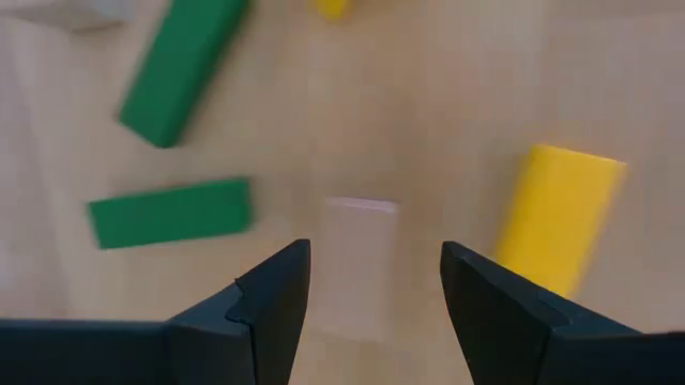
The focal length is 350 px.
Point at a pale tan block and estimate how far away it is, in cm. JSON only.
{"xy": [355, 251], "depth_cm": 18.4}
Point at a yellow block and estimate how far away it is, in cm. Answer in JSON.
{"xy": [557, 218], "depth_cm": 14.8}
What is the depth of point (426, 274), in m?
0.182
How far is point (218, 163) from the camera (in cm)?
18.5
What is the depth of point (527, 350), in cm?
6.2
